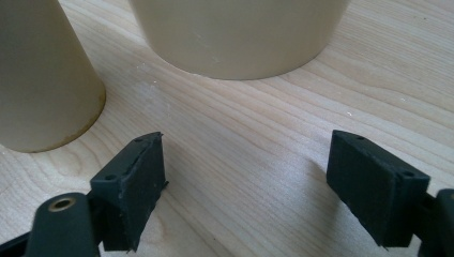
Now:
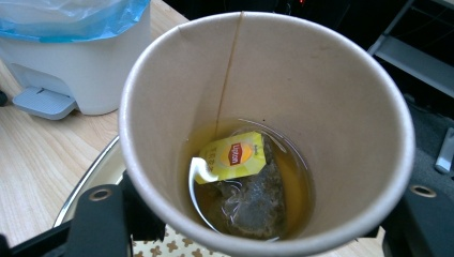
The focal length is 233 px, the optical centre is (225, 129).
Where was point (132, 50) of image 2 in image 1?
out of view
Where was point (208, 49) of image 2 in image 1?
out of view
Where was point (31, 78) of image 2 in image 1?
out of view
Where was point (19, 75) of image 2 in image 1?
out of view
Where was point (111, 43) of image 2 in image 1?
out of view
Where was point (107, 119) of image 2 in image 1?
out of view
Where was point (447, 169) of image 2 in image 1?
out of view
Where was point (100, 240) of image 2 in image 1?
on the gripper
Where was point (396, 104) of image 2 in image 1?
out of view
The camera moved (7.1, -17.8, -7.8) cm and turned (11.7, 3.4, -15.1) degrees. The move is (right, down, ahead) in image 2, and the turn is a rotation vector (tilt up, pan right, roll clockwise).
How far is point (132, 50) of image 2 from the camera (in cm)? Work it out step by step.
In image 1: out of view, so can't triangulate
Depth ≈ 32.0 cm
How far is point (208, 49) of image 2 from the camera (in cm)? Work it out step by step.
In image 1: out of view, so can't triangulate
Depth ≈ 9.9 cm
